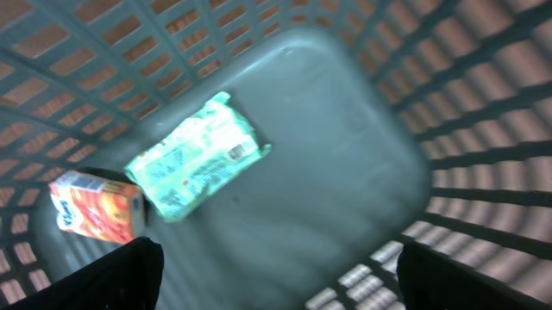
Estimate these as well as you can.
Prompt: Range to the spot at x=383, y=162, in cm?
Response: Its depth is about 28.9cm.

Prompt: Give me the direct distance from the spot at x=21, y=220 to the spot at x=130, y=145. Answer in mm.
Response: It's about 120mm.

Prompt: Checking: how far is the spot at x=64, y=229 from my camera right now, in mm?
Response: Maybe 261mm.

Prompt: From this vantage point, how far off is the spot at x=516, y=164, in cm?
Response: 17.5cm from the camera.

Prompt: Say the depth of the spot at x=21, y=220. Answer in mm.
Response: Estimated at 265mm.

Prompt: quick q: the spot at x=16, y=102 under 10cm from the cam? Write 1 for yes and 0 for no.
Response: 0

